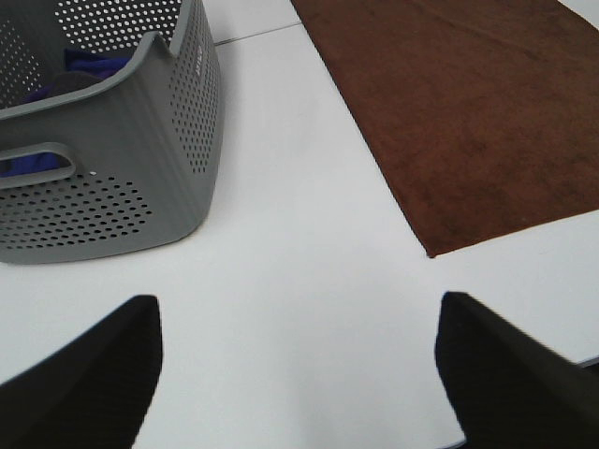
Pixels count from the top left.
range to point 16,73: 0.573m.
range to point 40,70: 0.623m.
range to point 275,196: 0.485m.
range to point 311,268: 0.422m.
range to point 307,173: 0.500m.
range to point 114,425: 0.093m.
